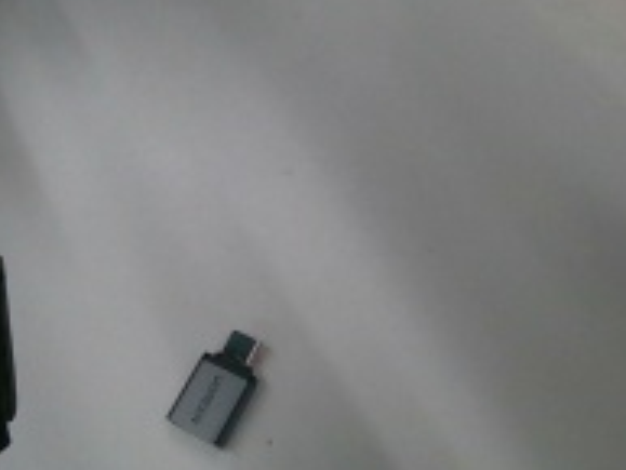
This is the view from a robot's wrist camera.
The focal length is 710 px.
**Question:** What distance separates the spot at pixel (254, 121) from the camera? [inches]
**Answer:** 8.2 inches.

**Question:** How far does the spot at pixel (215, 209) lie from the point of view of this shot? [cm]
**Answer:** 19.5 centimetres.

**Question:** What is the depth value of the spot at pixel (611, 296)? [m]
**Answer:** 0.174 metres.

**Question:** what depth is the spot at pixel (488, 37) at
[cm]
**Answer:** 21.3 centimetres.

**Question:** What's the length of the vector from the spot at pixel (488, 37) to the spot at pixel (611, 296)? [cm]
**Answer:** 8.6 centimetres.

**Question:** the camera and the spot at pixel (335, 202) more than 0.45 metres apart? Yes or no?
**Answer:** No.

